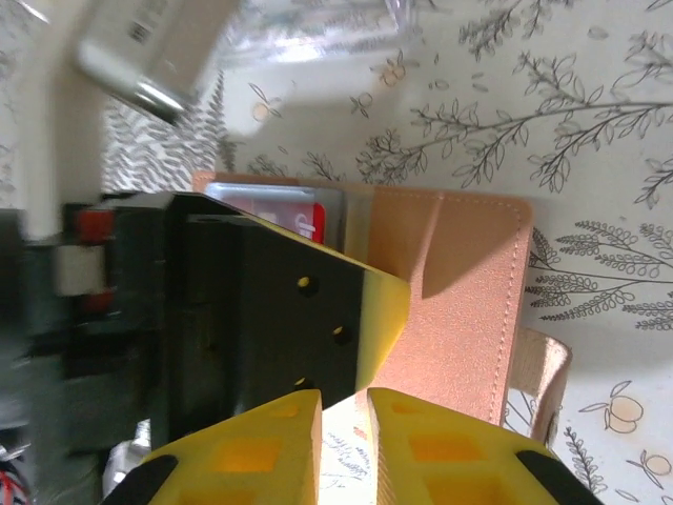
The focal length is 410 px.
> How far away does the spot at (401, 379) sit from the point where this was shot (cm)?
15.7 cm
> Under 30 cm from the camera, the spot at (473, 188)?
Yes
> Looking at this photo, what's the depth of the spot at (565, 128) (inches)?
5.4 in
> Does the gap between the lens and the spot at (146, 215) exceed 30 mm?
Yes
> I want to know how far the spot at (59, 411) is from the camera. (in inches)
2.8 in
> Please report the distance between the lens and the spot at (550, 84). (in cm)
13.7 cm
